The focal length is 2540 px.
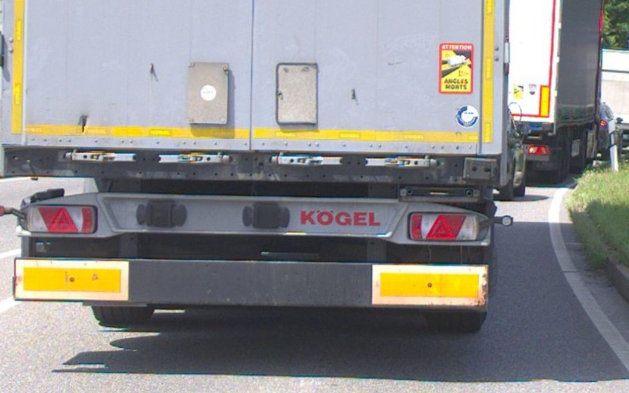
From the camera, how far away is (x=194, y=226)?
42.3 feet

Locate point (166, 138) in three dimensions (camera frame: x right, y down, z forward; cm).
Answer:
(-73, -29, 1261)

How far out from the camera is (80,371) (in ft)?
43.2

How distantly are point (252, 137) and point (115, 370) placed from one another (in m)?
1.51

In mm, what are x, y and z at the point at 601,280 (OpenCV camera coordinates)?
(2269, 659, 20115)

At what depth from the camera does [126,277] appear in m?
12.8

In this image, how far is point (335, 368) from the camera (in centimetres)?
1340

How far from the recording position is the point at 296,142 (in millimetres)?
12612

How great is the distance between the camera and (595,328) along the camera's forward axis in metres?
16.1

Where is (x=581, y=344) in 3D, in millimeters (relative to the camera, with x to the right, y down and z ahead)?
(1588, 872, 15131)

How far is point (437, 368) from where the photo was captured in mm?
13177

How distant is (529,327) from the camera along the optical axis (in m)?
16.0

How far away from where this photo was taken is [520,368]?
13652 millimetres
